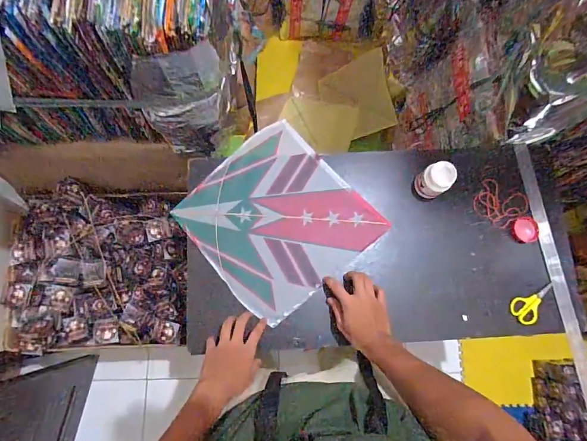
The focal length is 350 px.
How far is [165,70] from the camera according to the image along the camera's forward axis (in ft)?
1.73

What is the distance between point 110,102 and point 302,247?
1.476 ft

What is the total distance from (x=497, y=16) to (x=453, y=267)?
59.9cm

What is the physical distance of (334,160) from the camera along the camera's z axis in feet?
2.61

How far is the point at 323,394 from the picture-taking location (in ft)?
1.50

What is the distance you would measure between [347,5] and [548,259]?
4.231 ft

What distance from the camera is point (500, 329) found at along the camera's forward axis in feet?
2.33

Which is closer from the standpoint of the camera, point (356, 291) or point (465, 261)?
point (356, 291)

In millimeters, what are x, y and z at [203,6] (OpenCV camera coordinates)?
(-124, -294, 487)

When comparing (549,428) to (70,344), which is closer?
(70,344)

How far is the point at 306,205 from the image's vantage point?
2.438 ft

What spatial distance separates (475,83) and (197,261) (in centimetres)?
79.8

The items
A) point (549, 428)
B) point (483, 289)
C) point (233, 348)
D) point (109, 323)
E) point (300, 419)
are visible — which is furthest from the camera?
point (549, 428)

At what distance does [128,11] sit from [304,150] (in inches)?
16.05

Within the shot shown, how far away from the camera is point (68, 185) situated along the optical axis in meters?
0.97

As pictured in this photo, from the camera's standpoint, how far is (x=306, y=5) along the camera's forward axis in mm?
1482

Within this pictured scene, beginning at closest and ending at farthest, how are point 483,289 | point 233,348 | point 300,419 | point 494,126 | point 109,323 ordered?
point 300,419, point 233,348, point 483,289, point 494,126, point 109,323

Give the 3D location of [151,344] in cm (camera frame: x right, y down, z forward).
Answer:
(-38.2, 33.4, 95.0)

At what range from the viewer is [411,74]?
1.21 m

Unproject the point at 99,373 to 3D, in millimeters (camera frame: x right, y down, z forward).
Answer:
(-731, 574, 1328)

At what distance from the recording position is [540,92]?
695 millimetres

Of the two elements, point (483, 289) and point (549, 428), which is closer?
point (483, 289)

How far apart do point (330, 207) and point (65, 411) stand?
47.47 inches
